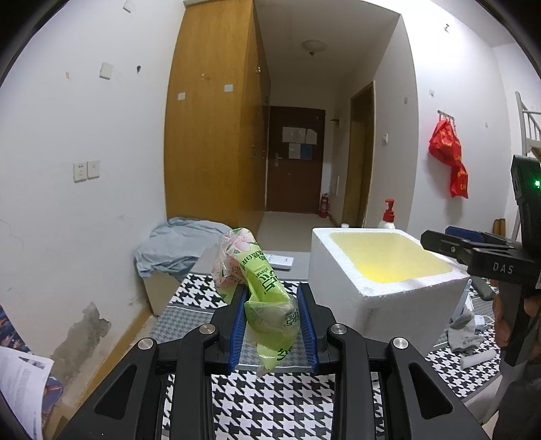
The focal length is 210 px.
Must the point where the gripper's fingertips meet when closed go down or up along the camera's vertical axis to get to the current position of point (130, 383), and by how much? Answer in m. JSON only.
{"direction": "down", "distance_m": 0.019}

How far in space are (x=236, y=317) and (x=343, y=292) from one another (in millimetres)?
134

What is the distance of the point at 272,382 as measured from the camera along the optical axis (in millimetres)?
223

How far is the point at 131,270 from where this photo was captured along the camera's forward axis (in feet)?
3.454

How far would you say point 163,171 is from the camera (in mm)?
1351

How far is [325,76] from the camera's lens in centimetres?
269.5

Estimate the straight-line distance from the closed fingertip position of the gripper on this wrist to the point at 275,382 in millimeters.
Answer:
182

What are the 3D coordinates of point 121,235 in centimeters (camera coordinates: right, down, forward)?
(-84.8, -0.1, 94.8)

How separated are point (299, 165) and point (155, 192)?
295.7 centimetres

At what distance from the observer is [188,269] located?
105.8 centimetres

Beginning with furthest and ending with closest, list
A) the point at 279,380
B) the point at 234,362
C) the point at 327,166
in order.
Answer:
1. the point at 327,166
2. the point at 279,380
3. the point at 234,362

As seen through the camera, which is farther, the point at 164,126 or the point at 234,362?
the point at 164,126

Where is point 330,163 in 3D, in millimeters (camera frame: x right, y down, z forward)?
(1109, -1361, 3659)

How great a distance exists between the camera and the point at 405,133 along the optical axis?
1.252 metres

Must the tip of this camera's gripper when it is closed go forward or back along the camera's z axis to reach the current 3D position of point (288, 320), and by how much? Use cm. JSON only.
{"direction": "back", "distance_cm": 3.0}

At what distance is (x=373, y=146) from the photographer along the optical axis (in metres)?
1.856

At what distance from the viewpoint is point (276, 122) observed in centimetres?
345.3

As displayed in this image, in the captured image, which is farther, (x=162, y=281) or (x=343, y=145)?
(x=343, y=145)

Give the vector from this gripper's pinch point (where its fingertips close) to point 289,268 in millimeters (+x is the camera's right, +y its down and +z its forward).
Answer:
(43, 47, 378)

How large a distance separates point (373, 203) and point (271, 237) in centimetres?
139.1

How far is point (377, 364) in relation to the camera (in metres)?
0.062

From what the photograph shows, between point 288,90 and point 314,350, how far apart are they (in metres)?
4.191

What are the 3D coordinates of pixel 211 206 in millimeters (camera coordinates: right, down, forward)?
(-436, -209, 1457)

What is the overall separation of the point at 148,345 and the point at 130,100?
4.395 feet

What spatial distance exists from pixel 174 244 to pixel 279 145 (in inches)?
120.84

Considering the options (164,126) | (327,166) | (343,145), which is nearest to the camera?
(164,126)

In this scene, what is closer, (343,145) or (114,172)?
(114,172)
